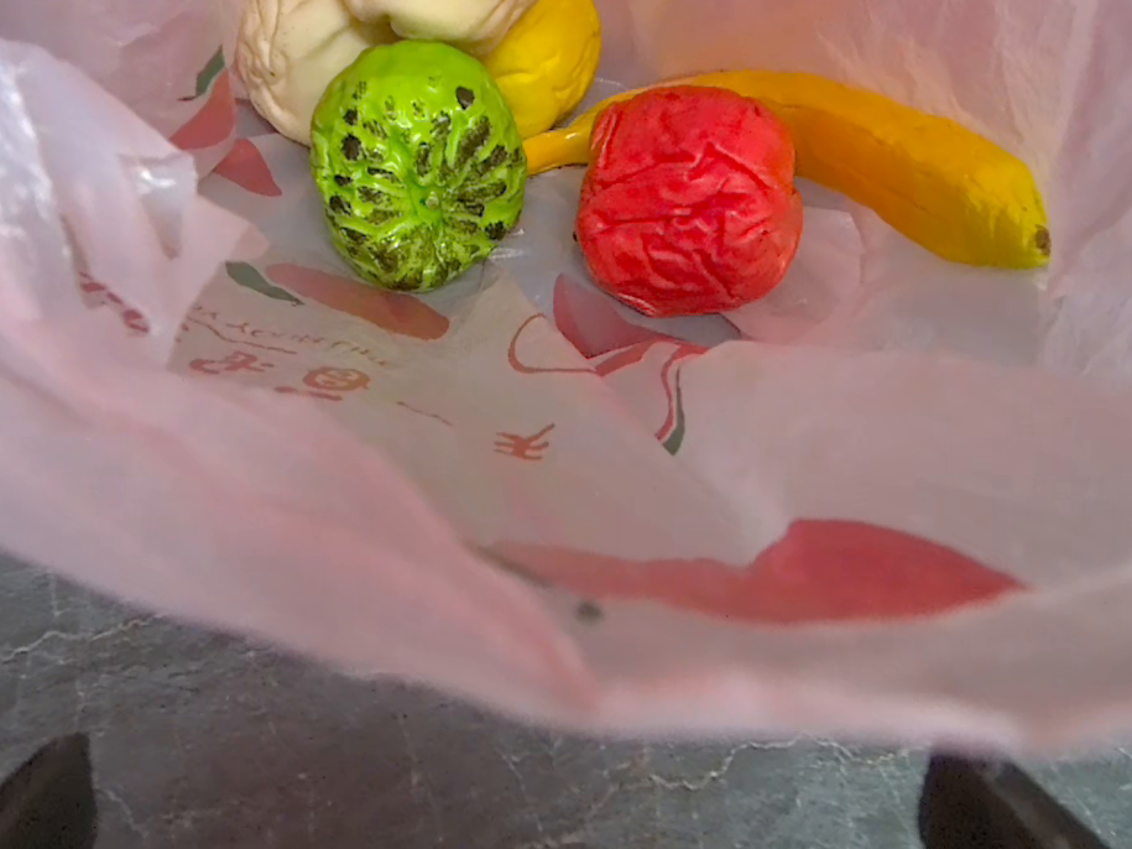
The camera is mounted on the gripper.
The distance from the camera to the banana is 22.6 cm.
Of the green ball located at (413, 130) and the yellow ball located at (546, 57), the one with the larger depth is the yellow ball.
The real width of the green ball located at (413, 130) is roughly 6.3 cm.
